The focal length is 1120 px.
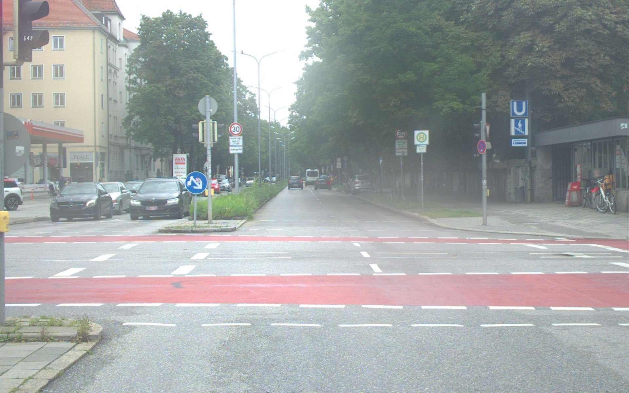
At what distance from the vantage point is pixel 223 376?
8.52 m

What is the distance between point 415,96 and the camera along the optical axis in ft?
155

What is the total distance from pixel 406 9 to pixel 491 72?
16.2 ft

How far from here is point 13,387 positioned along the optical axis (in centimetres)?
776

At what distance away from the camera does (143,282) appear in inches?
626

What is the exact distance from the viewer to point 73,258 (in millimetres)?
20596

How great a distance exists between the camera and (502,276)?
55.2ft

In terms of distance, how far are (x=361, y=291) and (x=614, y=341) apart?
15.3ft

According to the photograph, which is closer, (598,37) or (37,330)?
(37,330)

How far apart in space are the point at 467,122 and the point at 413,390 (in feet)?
143

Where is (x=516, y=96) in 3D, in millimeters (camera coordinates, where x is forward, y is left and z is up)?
(48791, -8886, 4135)

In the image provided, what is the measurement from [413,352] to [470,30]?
41581 millimetres

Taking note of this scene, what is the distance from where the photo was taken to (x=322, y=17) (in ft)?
240

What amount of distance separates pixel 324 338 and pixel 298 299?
3.19 metres

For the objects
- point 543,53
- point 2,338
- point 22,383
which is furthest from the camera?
point 543,53

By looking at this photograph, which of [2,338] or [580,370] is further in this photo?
[2,338]

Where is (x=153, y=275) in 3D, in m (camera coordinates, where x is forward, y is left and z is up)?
(17.00, 2.41, -1.25)

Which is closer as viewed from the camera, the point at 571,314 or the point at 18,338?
the point at 18,338

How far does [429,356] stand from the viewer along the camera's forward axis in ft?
31.5

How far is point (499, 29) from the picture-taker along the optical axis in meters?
50.0

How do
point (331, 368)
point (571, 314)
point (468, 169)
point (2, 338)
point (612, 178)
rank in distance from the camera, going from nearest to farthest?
point (331, 368) → point (2, 338) → point (571, 314) → point (612, 178) → point (468, 169)

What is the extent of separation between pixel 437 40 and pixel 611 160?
983 cm

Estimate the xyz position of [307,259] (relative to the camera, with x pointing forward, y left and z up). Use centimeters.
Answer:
(2007, 9, -118)
